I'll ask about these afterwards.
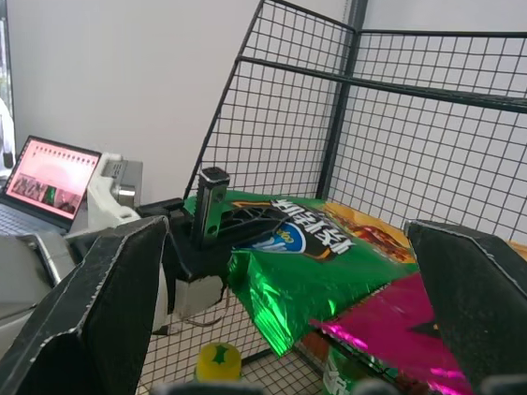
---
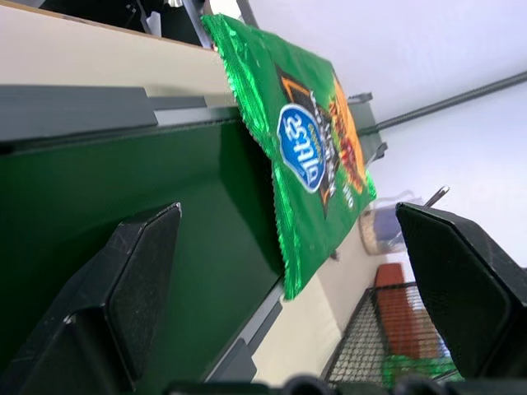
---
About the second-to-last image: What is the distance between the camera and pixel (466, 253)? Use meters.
0.079
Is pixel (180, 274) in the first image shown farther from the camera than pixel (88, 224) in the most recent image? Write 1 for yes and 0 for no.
1
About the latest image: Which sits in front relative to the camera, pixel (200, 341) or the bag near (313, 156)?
pixel (200, 341)
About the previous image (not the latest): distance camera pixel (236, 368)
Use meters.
0.230
